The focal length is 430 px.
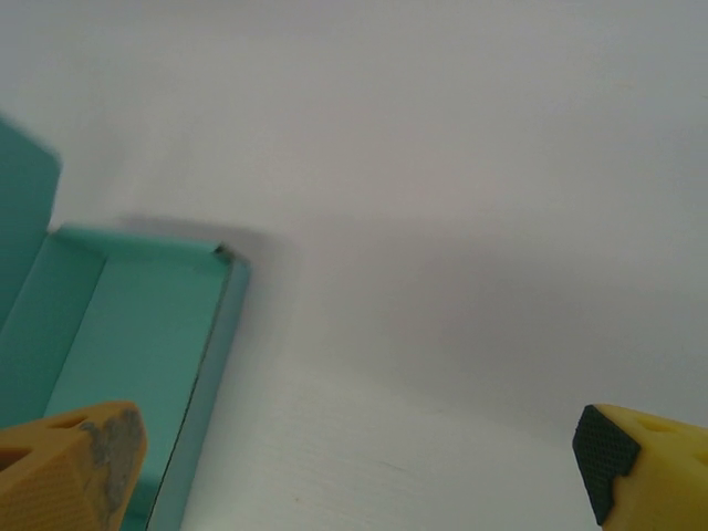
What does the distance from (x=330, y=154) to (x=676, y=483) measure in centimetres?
25.9

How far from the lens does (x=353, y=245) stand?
0.867 feet

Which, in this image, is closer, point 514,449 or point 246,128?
point 514,449

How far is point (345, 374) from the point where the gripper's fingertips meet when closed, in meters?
0.145

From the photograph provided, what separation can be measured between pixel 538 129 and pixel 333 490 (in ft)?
0.805

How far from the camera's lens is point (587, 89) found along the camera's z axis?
11.15 inches

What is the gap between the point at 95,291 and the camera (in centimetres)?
27.6

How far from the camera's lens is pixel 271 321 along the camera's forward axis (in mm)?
253

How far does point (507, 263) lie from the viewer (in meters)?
0.247

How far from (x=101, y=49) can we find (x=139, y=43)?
35 mm

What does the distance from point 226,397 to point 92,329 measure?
101mm

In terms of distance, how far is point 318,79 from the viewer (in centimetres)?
31.8

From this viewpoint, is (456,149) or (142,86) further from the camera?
(142,86)

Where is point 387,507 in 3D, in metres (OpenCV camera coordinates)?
(0.015, 0.118, 0.209)

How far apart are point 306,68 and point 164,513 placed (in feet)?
0.972

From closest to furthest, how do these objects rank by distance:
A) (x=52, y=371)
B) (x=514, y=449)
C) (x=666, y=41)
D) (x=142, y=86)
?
(x=514, y=449) < (x=52, y=371) < (x=666, y=41) < (x=142, y=86)

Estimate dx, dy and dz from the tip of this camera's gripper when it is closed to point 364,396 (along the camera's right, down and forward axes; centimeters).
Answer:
(0.3, 3.5, 13.7)

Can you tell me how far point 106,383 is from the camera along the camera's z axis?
0.252m

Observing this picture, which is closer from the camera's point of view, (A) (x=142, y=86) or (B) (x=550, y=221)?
(B) (x=550, y=221)

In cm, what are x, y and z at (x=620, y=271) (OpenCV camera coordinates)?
(14.5, 0.4, 23.6)

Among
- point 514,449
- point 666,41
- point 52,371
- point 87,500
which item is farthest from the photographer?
point 666,41

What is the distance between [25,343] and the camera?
0.234 meters

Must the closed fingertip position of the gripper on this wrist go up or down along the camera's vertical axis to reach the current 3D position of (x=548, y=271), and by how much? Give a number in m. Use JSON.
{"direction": "up", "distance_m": 0.032}

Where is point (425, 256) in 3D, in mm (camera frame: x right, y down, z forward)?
(41, -5, 255)

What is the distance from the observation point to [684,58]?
0.282m

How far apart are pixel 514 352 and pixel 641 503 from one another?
159 mm

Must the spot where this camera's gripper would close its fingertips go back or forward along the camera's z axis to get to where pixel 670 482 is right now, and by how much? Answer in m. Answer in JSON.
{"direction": "back", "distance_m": 0.027}
